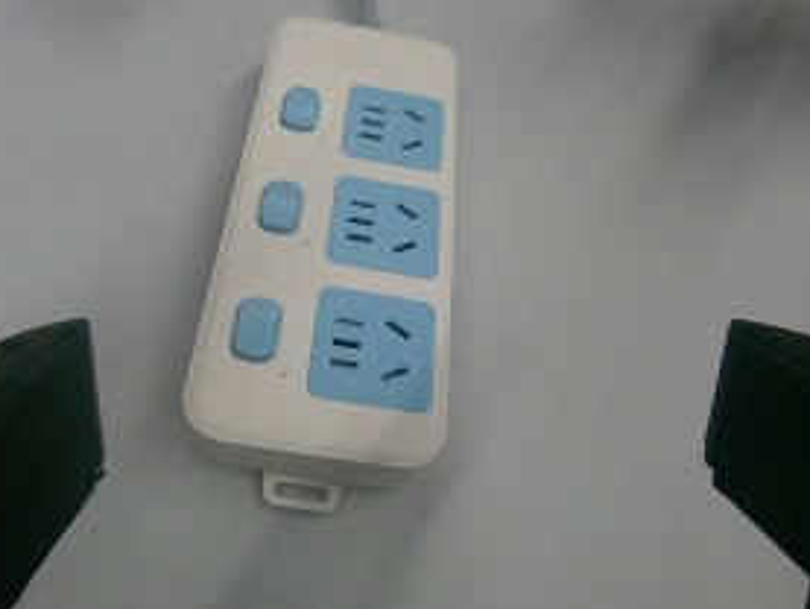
how wide would u say the white power strip is -> Looks like 68 mm.
the depth at the white power strip? -> About 169 mm.
